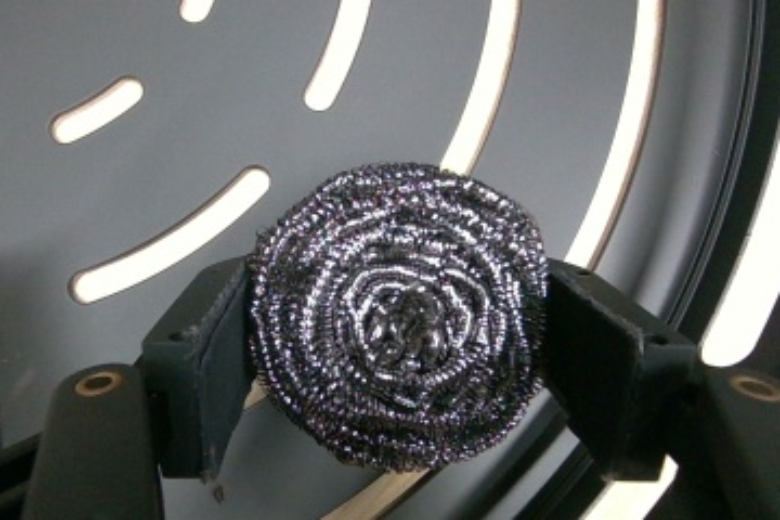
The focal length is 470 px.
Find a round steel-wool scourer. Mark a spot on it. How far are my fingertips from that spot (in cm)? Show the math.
Where the fingertips would meet: pixel (391, 291), depth ≈ 11.4 cm
Round steel-wool scourer: pixel (397, 265), depth ≈ 7.9 cm
Forward = object depth - fingertip depth = 7.9 - 11.4 = -3.5 cm
Right of the fingertips ≈ -0.2 cm
Down from the fingertips ≈ -0.7 cm
Straight-line distance = √(forward² + right² + down²) = √((-3.5)² + (-0.2)² + (-0.7)²) = 3.6 cm
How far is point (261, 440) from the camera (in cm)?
11.7
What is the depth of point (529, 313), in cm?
8.1
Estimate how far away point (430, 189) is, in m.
0.080
